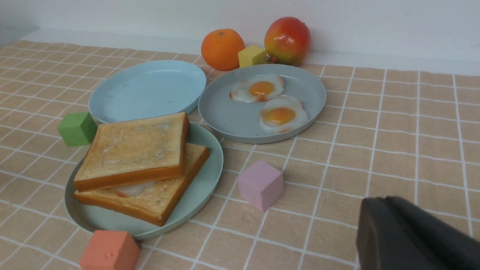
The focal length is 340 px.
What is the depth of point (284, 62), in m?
0.564
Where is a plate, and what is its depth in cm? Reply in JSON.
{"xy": [230, 115], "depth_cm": 49.3}
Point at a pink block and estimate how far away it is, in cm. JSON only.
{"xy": [260, 179], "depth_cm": 35.2}
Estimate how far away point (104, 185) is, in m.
0.369
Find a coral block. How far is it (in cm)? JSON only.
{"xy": [112, 251], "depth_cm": 30.7}
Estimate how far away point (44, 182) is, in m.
0.436
